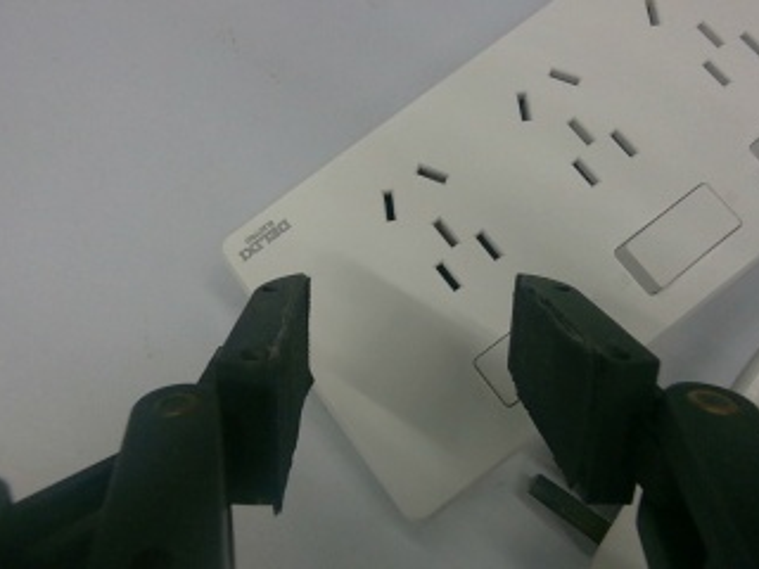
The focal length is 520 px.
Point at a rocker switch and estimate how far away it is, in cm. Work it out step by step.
Position in the image: (679, 238)
Edges: (631, 276), (722, 200)
Apparent span = √((722 − 631)² + (276 − 200)²) = 119 px
Physical span ≈ 3.0 cm
Distance = focal length × physical span / apparent span = 520 × 3.0 / 119 = 13.1 cm
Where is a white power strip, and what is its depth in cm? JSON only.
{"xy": [575, 178], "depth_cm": 12.7}
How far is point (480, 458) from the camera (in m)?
0.117
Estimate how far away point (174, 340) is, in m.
0.153
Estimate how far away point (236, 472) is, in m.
0.071
